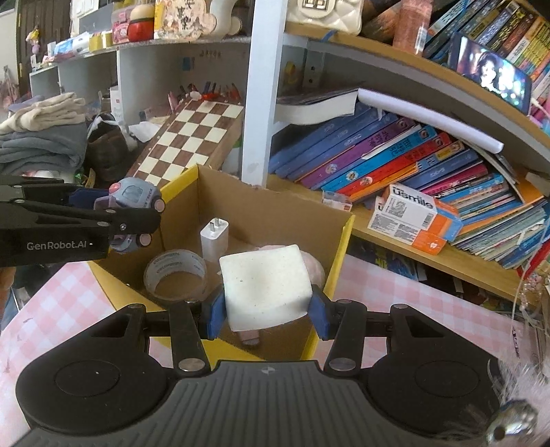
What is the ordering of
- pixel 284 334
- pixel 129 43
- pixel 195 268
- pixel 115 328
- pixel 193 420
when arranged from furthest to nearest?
pixel 129 43
pixel 195 268
pixel 284 334
pixel 115 328
pixel 193 420

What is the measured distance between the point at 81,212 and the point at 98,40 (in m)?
0.653

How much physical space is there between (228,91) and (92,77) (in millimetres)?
592

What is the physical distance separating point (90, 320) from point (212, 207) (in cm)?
25.6

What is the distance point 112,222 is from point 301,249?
281mm

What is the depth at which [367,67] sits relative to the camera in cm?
46.2

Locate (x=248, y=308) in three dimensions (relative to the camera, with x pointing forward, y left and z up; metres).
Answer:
(0.120, 0.009, -0.038)

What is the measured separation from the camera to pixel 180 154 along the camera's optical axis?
413 mm

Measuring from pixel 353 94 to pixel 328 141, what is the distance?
0.374 feet

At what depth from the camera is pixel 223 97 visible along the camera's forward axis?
0.458 meters

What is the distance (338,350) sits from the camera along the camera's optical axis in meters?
0.063

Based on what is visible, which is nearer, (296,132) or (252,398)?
(252,398)

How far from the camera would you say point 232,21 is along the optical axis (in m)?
0.304

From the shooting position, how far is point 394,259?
51.9cm

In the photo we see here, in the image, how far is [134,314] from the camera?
0.253 feet

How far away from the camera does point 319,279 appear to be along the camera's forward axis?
288mm

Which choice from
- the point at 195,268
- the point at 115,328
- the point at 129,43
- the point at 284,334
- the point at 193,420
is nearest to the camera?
the point at 193,420

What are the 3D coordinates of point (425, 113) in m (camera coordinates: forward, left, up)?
(0.244, -0.192, 0.140)

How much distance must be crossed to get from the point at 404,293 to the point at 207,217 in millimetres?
353

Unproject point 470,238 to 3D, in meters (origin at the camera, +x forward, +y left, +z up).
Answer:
(0.385, -0.399, -0.017)

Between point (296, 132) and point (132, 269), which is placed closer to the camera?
point (132, 269)

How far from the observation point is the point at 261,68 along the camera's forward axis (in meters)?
0.304

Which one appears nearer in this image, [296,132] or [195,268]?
[195,268]
